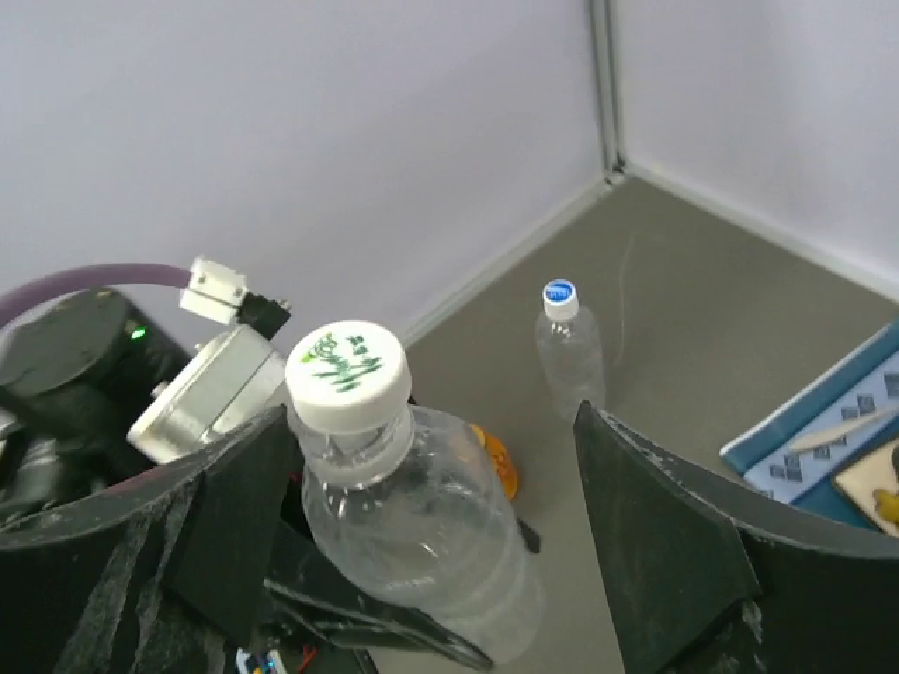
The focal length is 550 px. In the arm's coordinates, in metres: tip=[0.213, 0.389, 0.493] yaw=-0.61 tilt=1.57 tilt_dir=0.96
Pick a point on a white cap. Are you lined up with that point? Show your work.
White cap: at (559, 295)
Spot straight below the gripper: (453, 448)
Error right in the picture ≈ 0.038 m
Error up in the picture ≈ 0.268 m
Picture right, in the arm's axes = (cos(yaw), sin(yaw)) = (cos(-0.61), sin(-0.61)) = (0.820, -0.573)
Picture up, in the arm's axes = (-sin(yaw), cos(yaw)) = (0.573, 0.820)
Move = error right * picture right + error up * picture up = 0.038 * (0.820, -0.573) + 0.268 * (0.573, 0.820) = (0.185, 0.198) m
New position = tip + move = (0.213, 0.389) + (0.185, 0.198) = (0.398, 0.587) m
Distance to move = sqrt(0.185^2 + 0.198^2) = 0.271 m
Lined up (within 0.02 m)? 0.271 >= 0.02, so no
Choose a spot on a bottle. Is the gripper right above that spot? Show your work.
Bottle: at (569, 347)
Spot straight below the gripper: (453, 448)
Error right in the picture ≈ 0.039 m
Error up in the picture ≈ 0.259 m
Picture right, in the arm's axes = (cos(yaw), sin(yaw)) = (cos(-0.61), sin(-0.61)) = (0.820, -0.573)
Picture up, in the arm's axes = (-sin(yaw), cos(yaw)) = (0.573, 0.820)
Move = error right * picture right + error up * picture up = 0.039 * (0.820, -0.573) + 0.259 * (0.573, 0.820) = (0.180, 0.190) m
New position = tip + move = (0.213, 0.389) + (0.180, 0.190) = (0.393, 0.579) m
Distance to move = sqrt(0.180^2 + 0.190^2) = 0.262 m
Lined up (within 0.02 m)? 0.262 >= 0.02, so no
